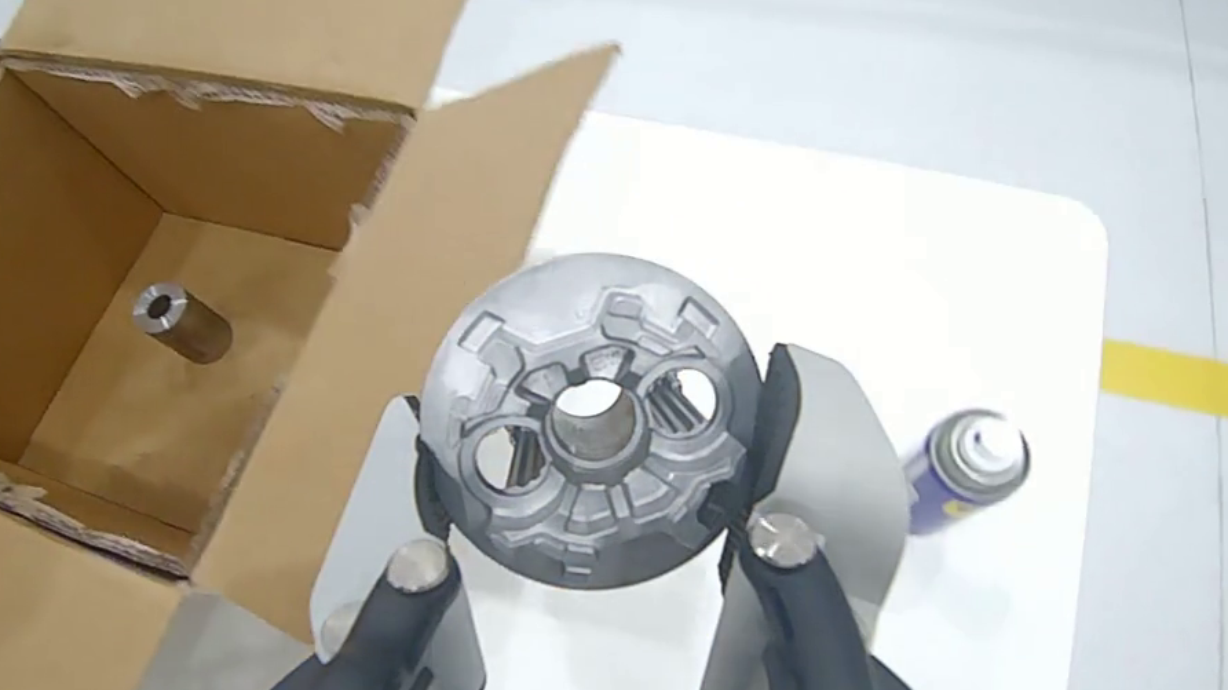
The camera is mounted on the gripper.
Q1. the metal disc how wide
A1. Around 5.3 centimeters

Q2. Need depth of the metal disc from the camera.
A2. Around 10.6 centimeters

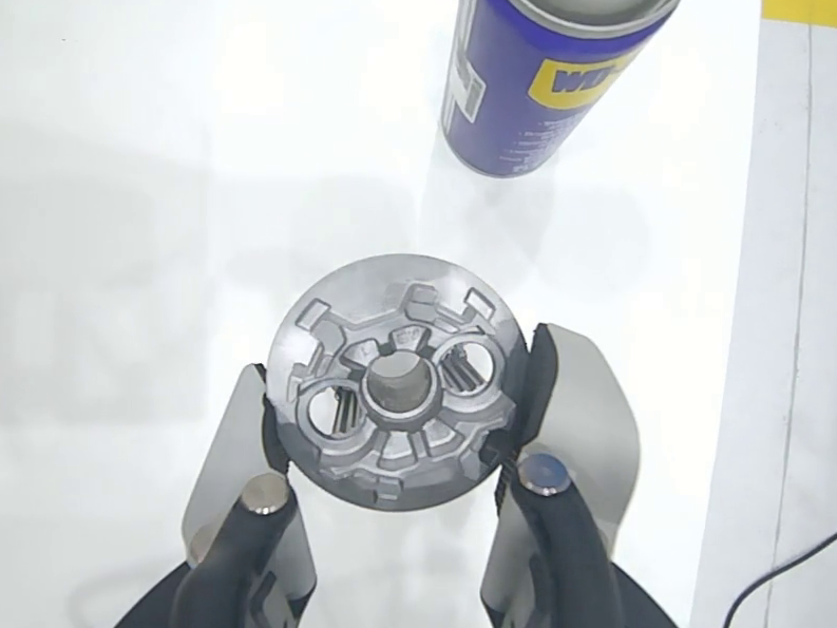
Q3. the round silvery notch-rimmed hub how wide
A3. Around 5.2 centimeters

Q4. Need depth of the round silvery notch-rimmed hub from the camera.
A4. Around 10.2 centimeters

